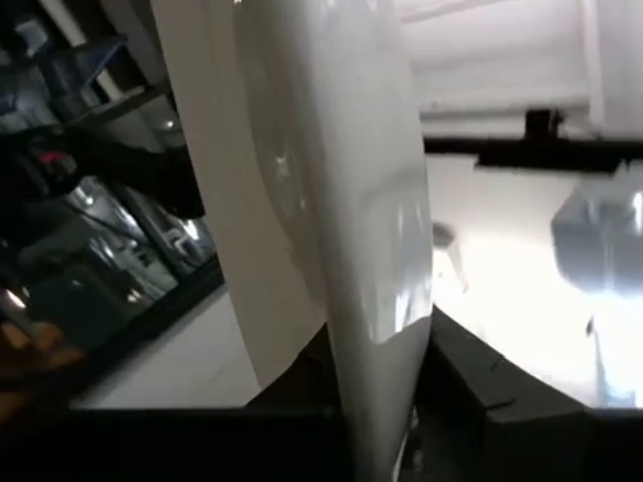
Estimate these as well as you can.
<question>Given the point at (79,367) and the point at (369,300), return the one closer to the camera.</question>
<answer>the point at (369,300)</answer>
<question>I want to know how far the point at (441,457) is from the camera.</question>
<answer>73 millimetres</answer>
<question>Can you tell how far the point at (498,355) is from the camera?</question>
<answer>73 millimetres</answer>
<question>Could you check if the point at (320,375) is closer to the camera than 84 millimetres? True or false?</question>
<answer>true</answer>
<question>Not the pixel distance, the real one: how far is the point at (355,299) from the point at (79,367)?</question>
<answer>752 millimetres</answer>
